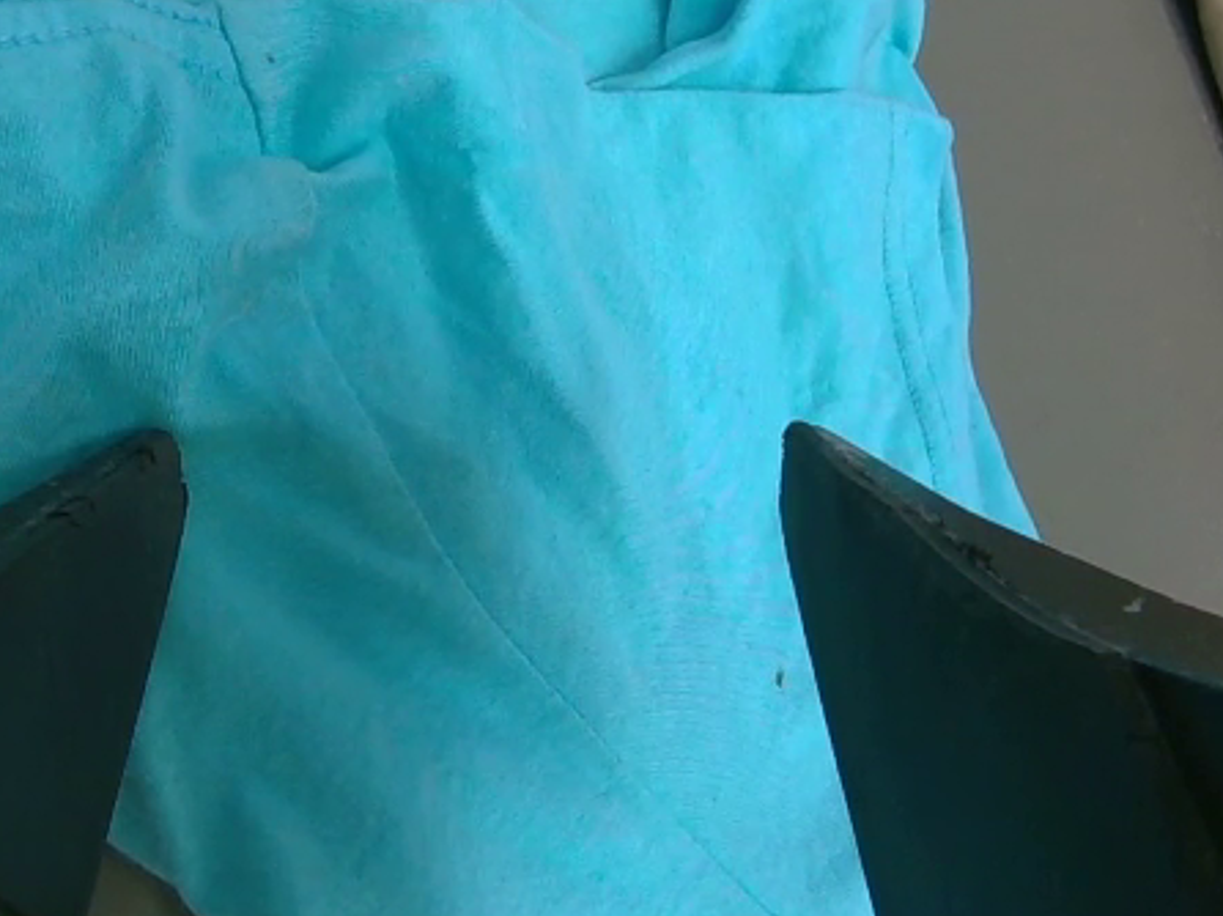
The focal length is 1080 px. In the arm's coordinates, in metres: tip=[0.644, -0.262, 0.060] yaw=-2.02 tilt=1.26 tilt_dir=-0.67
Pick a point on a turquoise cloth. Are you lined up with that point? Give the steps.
Turquoise cloth: at (481, 281)
Spot straight below the gripper: (403, 476)
Error right in the picture ~ 0.009 m
Error up in the picture ~ 0.031 m
Picture right, in the arm's axes = (cos(yaw), sin(yaw)) = (cos(-2.02), sin(-2.02)) = (-0.434, -0.901)
Picture up, in the arm's axes = (-sin(yaw), cos(yaw)) = (0.901, -0.434)
Move = error right * picture right + error up * picture up = 0.009 * (-0.434, -0.901) + 0.031 * (0.901, -0.434) = (0.024, -0.022) m
New position = tip + move = (0.644, -0.262) + (0.024, -0.022) = (0.668, -0.284) m
Distance to move = sqrt(0.024**2 + (-0.022)**2) = 0.033 m
Lined up (within 0.02 m)? 0.033 >= 0.02, so no
